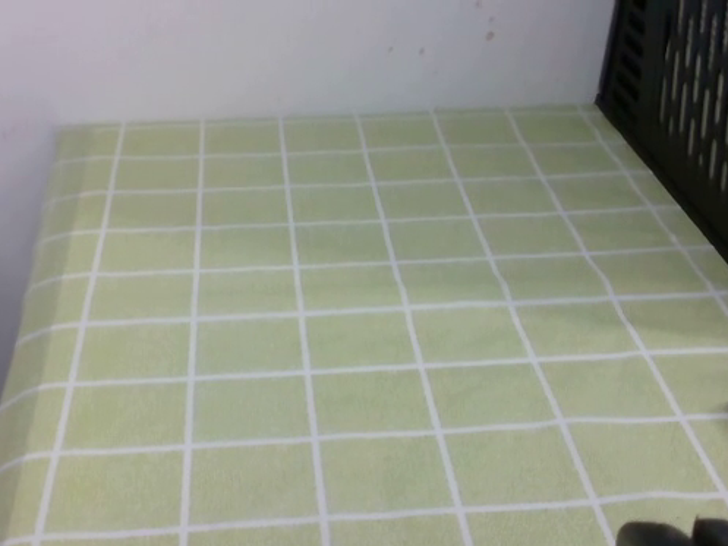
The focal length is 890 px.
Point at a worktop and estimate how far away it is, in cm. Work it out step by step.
Location: (311, 366)
Edges: (0, 406), (721, 406)
Size in the image = 721 - 0 = 721 px
Real size ≈ 28.1 cm
Depth = focal length · real size / size in the image = 890 · 28.1 / 721 = 34.7 cm
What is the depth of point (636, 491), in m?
0.314
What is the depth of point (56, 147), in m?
0.523
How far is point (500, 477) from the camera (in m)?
0.317
